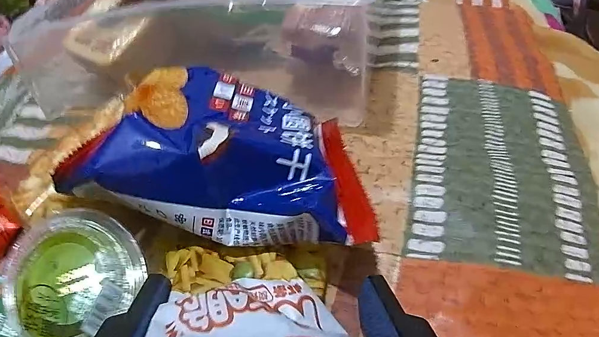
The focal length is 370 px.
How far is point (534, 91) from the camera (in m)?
0.17
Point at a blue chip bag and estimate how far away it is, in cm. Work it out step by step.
Location: (210, 154)
Edge pixels: (117, 124), (370, 205)
Span in the image = √((370 - 117)² + (205 - 124)²) = 266 px
Physical span ≈ 8.8 cm
Distance from the camera = focal length × physical span / span in the image = 370 × 8.8 / 266 = 12.2 cm
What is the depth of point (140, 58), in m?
0.19
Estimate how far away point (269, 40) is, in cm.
15.8
